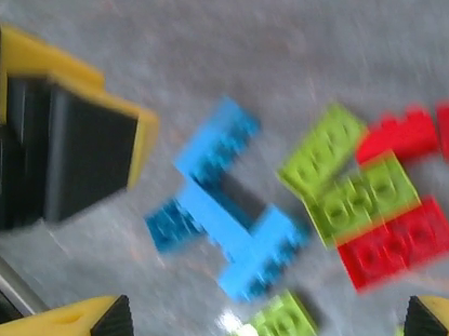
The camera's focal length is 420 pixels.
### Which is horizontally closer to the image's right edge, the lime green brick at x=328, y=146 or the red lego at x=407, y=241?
the red lego

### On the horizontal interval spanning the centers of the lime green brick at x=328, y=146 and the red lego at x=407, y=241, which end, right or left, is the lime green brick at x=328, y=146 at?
left

